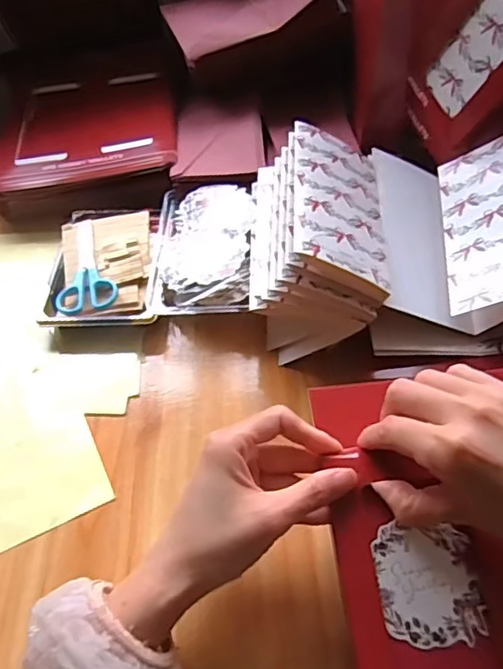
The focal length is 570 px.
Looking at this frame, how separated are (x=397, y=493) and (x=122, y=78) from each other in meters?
0.62

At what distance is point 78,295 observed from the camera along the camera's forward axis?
52.3cm

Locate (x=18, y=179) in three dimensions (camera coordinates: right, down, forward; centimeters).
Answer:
(-25.2, -16.7, 61.3)

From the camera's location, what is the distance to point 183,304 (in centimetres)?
50.5

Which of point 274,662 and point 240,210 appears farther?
point 240,210

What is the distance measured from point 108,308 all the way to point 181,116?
0.30 metres

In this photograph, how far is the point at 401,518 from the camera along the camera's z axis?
321mm

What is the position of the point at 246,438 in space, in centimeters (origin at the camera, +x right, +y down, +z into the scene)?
(-0.3, 6.3, 33.8)

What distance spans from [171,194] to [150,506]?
32.2 cm

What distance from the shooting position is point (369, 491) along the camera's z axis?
0.34 m

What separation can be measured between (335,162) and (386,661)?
385 mm

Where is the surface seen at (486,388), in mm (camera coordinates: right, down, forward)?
(130, 30, 314)

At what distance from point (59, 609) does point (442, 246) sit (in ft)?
1.30

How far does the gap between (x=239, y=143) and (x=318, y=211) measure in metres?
0.22

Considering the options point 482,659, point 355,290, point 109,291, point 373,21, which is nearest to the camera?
point 482,659

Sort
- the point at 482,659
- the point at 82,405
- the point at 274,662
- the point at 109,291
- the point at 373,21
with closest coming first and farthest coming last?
the point at 482,659, the point at 274,662, the point at 82,405, the point at 109,291, the point at 373,21

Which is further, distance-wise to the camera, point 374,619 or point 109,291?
point 109,291

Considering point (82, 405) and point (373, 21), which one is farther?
point (373, 21)

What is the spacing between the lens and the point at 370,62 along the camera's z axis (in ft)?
2.04

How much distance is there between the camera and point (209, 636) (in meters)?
0.35

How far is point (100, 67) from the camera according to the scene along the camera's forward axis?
2.363 ft

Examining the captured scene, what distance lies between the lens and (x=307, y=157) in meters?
0.49

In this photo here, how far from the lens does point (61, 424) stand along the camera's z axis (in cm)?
46.0
